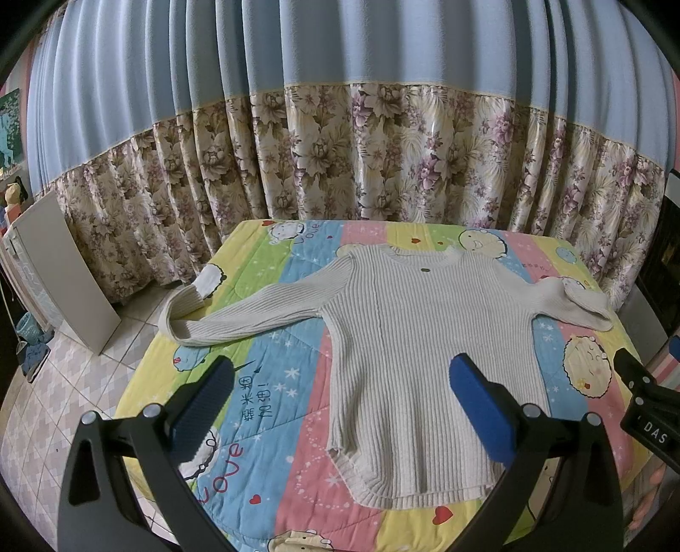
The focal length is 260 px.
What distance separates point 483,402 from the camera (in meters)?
0.076

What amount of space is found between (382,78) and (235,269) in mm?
699

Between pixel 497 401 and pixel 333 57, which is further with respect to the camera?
pixel 333 57

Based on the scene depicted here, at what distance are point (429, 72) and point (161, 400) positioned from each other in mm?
965

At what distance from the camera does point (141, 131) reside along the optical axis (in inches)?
30.14

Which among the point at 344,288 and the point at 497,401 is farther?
the point at 344,288

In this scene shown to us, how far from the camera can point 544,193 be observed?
672 mm

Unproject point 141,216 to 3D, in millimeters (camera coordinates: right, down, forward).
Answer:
(-1067, -335, 1079)

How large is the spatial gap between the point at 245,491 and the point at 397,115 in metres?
0.977

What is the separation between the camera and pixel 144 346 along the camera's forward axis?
42.12 inches

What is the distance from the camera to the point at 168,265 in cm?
131.1

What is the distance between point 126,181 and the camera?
932 mm

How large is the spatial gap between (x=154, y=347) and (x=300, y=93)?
755mm

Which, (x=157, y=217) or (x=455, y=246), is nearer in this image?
(x=455, y=246)

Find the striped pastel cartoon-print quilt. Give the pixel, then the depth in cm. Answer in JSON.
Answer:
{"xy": [276, 403], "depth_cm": 31.7}

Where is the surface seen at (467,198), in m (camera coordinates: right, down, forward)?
(0.451, -0.283, 0.819)

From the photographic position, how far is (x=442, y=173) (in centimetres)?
72.6

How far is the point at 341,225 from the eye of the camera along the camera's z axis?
0.699 m
